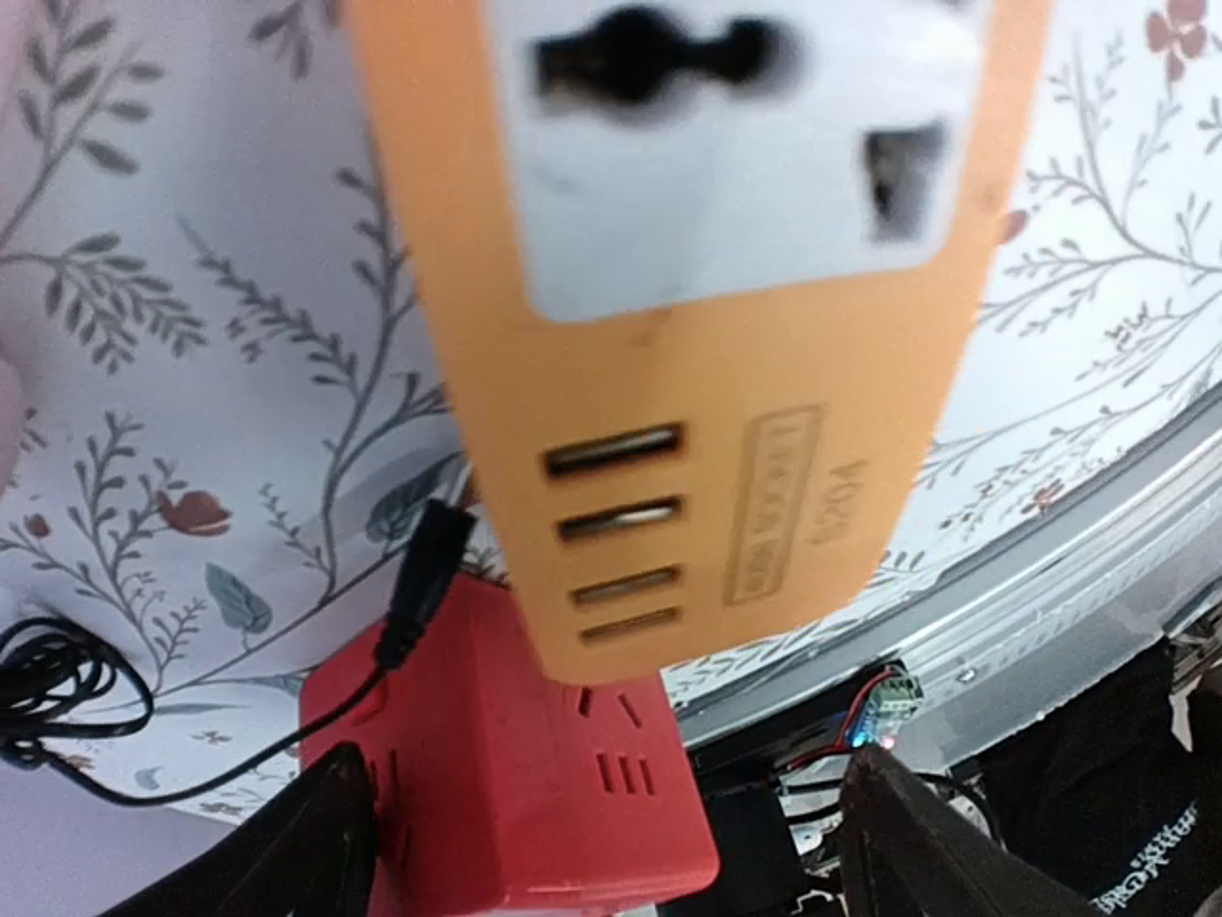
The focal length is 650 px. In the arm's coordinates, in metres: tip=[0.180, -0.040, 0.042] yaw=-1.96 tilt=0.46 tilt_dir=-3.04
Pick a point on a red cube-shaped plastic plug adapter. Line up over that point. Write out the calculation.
Red cube-shaped plastic plug adapter: at (537, 793)
Spot straight below the gripper: (556, 568)
Gap right in the picture ≈ -0.012 m
Gap up in the picture ≈ 0.000 m
Picture right, in the arm's axes = (cos(yaw), sin(yaw)) = (cos(-1.96), sin(-1.96)) = (-0.379, -0.925)
Picture up, in the arm's axes = (-sin(yaw), cos(yaw)) = (0.925, -0.379)
Move = gap right × picture right + gap up × picture up = -0.012 × (-0.379, -0.925) + 0.000 × (0.925, -0.379) = (0.005, 0.011) m
Target = tip + move = (0.180, -0.040) + (0.005, 0.011) = (0.185, -0.029) m
Distance to move = √(0.005² + 0.011²) = 0.012 m
Lined up before moving (within 0.02 m)? 0.012 < 0.02, so yes
